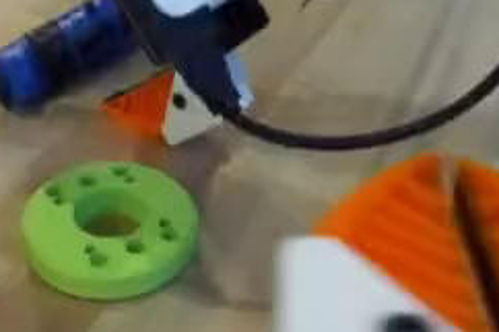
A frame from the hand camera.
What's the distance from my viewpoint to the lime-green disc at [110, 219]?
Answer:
40.8 centimeters
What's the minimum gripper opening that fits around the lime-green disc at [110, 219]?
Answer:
8.7 centimeters
